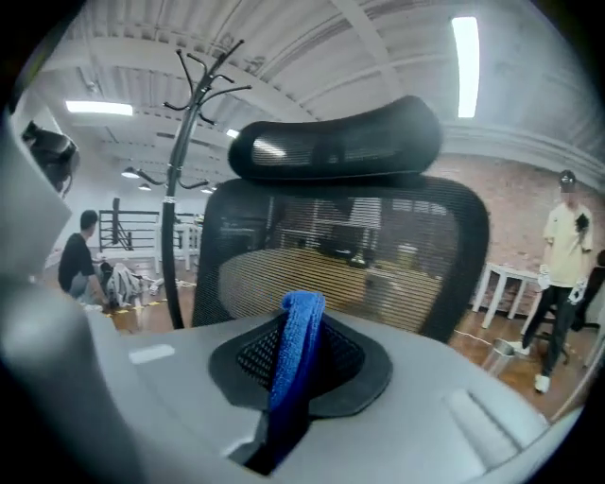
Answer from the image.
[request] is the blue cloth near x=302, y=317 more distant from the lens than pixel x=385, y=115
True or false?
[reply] False
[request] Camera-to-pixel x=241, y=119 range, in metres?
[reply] 2.371 m
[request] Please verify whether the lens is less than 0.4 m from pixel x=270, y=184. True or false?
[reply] True
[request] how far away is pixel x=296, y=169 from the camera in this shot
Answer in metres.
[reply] 0.243 m
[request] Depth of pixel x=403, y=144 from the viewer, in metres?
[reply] 0.153 m
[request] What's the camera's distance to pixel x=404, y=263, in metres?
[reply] 0.171 m
